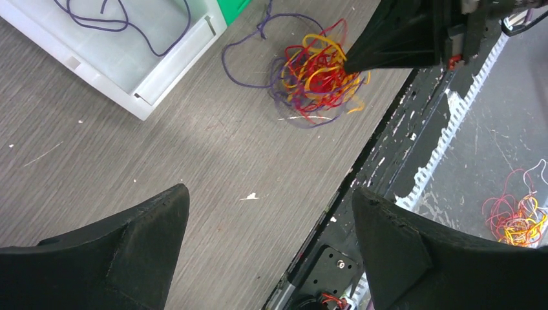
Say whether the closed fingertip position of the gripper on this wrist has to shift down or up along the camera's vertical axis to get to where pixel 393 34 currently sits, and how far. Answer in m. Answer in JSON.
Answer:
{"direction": "up", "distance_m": 0.110}

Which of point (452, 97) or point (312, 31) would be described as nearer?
point (312, 31)

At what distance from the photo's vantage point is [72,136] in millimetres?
256

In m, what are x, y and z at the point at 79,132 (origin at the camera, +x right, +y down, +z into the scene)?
(-0.181, -0.023, 0.258)

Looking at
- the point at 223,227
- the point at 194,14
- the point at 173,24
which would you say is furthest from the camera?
the point at 223,227

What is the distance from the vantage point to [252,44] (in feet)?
1.02

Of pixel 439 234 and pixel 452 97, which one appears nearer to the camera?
pixel 439 234

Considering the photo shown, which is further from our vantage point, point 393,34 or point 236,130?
point 236,130

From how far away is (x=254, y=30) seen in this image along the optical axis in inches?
12.16

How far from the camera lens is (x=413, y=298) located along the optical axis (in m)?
0.08

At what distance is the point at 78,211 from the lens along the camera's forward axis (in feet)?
0.87

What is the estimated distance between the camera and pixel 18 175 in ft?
0.80

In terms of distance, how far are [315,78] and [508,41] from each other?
410 mm

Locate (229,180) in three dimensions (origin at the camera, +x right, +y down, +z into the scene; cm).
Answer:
(-5.0, 2.7, 32.0)

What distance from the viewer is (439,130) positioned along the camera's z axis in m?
0.44

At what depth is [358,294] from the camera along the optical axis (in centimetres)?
41.6

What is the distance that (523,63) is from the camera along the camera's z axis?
1.647 feet

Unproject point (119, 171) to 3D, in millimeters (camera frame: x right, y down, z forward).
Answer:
(-153, 15, 275)

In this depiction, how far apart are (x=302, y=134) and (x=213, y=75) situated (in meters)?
0.13

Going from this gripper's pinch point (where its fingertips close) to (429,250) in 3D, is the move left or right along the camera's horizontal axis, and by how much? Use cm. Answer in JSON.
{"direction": "right", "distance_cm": 4.4}

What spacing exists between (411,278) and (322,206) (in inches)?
11.54

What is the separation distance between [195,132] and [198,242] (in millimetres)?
125

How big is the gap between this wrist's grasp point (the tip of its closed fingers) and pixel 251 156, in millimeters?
180

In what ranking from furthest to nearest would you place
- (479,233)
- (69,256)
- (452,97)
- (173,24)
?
(479,233) → (452,97) → (173,24) → (69,256)

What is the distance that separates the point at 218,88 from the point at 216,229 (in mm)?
160

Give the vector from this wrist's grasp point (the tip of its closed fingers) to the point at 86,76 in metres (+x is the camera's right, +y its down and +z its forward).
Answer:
(-0.126, -0.073, 0.041)

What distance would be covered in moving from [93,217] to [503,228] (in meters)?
0.67
